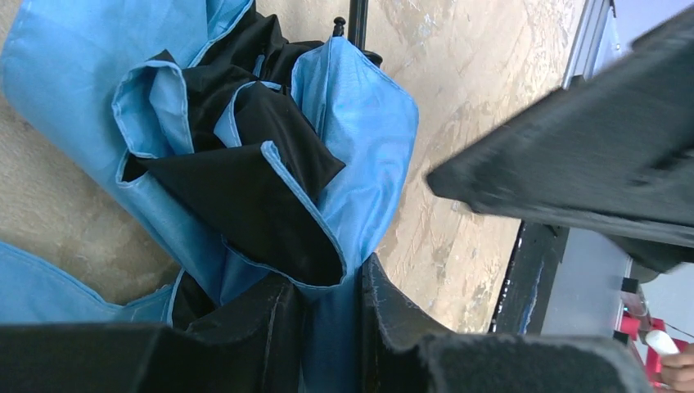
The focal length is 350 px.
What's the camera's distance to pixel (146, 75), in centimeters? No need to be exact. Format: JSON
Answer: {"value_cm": 10}
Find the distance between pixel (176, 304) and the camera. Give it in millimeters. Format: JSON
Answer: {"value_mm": 121}
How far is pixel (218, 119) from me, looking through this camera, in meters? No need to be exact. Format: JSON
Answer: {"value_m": 0.11}
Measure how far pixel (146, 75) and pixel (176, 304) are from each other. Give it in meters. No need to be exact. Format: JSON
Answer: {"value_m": 0.07}
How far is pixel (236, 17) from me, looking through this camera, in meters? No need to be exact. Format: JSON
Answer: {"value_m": 0.13}
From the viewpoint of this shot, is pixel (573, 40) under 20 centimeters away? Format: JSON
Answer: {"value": false}
